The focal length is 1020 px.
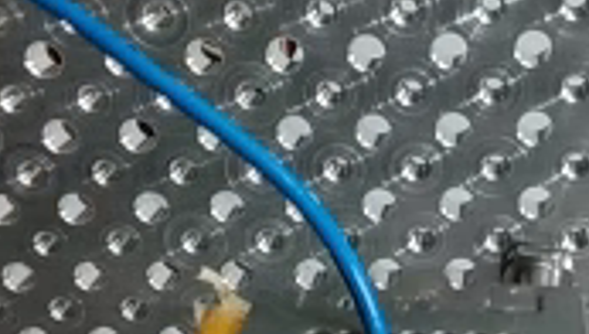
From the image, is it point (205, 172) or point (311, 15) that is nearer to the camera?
point (311, 15)

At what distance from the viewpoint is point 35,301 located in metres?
0.294

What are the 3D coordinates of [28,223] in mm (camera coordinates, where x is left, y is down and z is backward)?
(69, 15, -285)

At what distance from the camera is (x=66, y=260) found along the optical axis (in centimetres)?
28.7

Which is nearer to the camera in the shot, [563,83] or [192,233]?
[563,83]

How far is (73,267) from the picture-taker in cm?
28.7

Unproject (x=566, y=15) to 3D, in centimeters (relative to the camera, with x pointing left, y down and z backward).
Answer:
(-6.3, -3.5, -23.2)

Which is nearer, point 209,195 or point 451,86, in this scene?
point 451,86

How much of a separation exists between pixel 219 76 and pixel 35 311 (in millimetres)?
89

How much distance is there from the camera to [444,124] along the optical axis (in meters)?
0.249

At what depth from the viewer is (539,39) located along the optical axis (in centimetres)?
23.6

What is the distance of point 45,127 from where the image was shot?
0.894 feet

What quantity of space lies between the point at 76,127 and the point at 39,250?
38 millimetres

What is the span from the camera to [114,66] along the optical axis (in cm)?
26.2

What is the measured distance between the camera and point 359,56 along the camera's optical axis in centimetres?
24.7

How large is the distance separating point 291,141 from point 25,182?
72mm

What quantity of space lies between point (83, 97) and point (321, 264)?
0.239 feet

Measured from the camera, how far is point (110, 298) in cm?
28.8

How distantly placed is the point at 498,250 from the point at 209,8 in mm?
93

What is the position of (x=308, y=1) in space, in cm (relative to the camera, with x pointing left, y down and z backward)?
(-0.3, -3.9, -24.5)

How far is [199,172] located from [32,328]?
0.233ft
